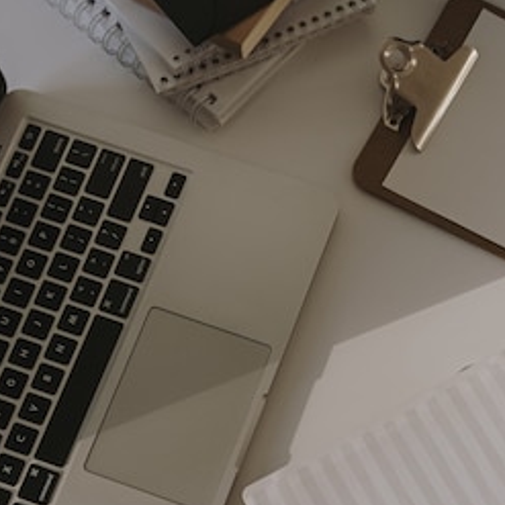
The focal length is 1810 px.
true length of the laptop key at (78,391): 3.6 inches
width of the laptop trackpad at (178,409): 4.2 inches
